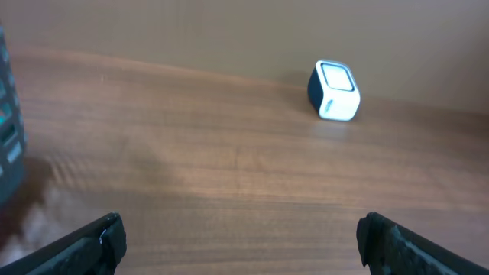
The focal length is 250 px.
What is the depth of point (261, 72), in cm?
63.6
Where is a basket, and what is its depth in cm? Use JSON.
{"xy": [8, 137], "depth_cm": 23.3}
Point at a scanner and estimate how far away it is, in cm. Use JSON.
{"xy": [335, 90], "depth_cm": 52.4}
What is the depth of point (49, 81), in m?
0.438
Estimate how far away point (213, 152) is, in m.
0.387
